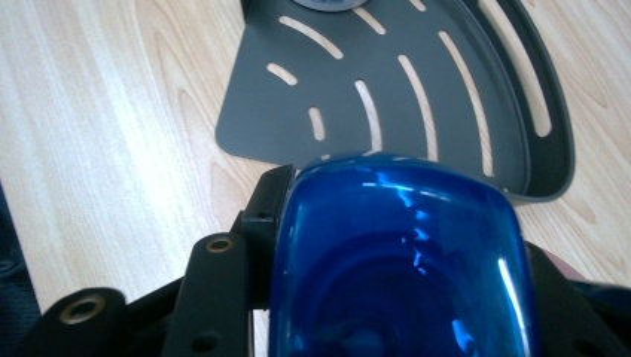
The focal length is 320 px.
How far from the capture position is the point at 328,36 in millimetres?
242

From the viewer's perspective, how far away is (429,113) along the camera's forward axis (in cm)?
23.6

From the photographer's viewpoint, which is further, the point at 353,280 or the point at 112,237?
the point at 112,237

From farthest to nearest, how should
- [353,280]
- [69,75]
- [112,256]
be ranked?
1. [69,75]
2. [112,256]
3. [353,280]

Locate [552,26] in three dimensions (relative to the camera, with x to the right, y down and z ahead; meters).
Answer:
(0.192, -0.123, 0.259)

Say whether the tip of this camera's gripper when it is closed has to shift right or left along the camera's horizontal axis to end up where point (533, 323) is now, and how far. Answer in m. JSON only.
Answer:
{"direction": "right", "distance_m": 0.029}

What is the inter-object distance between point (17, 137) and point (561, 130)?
35.1 centimetres

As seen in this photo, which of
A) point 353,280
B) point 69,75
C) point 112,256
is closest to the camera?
point 353,280

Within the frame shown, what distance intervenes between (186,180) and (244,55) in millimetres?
99

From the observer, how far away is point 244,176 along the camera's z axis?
21.6cm

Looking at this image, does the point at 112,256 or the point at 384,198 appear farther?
the point at 112,256

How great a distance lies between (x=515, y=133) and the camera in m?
0.24

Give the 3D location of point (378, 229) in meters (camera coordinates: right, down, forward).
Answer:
(0.013, 0.011, 0.066)

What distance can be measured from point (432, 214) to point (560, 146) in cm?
19.1

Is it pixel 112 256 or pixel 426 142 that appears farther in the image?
pixel 426 142

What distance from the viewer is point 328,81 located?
0.23 meters

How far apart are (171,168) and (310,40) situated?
5.31 inches

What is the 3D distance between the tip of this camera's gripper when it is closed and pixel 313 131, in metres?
0.12

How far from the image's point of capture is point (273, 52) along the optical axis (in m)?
0.23

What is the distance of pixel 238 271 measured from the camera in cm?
6.7

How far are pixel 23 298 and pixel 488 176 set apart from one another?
0.31 meters

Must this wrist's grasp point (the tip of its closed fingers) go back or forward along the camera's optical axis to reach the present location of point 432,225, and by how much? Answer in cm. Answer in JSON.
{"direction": "back", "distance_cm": 4.7}

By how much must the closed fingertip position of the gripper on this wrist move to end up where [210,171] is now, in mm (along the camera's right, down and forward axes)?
(-78, -11, 103)

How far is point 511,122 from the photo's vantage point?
23.8 centimetres

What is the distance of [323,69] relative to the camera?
0.24 metres

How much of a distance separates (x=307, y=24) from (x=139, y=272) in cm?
20.7

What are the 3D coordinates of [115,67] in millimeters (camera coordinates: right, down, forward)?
(-140, -78, 226)
